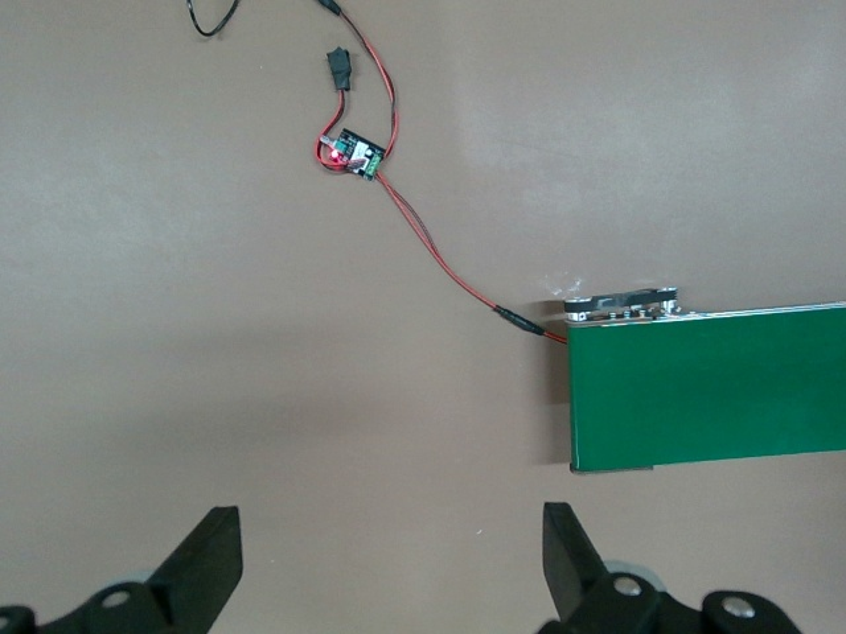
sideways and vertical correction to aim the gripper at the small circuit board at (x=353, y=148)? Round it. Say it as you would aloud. Left by seven centimetres, up by twenty-one centimetres.
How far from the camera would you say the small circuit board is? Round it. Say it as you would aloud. Fifty-two centimetres.
